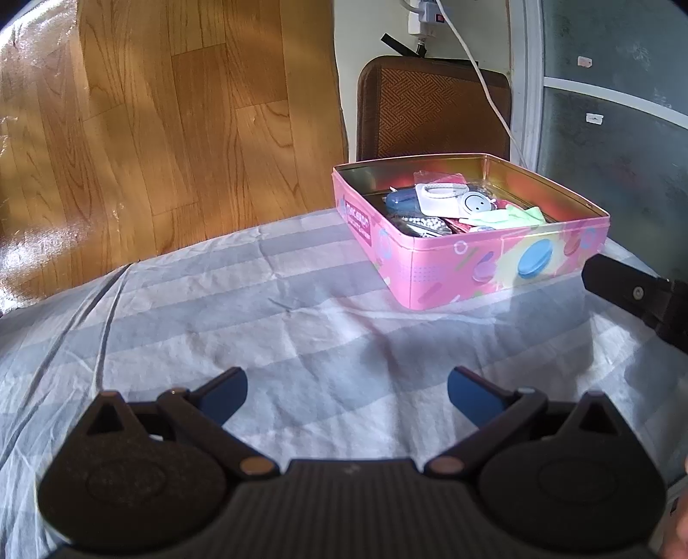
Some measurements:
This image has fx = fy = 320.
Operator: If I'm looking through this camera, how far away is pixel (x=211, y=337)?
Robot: About 27.3 cm.
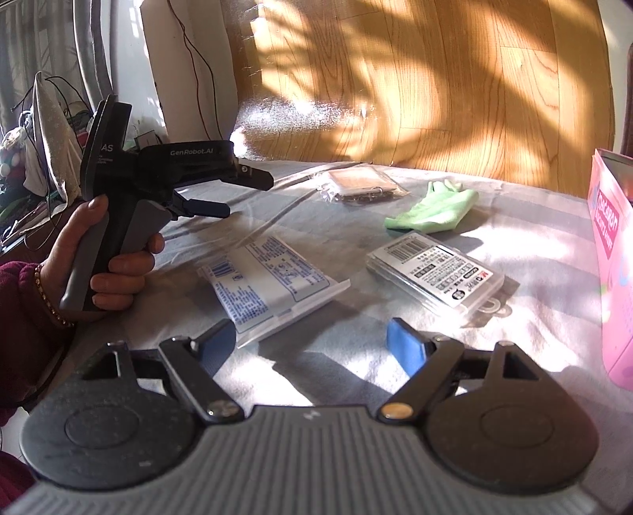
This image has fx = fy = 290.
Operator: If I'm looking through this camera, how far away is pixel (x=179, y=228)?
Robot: About 34.6 cm.
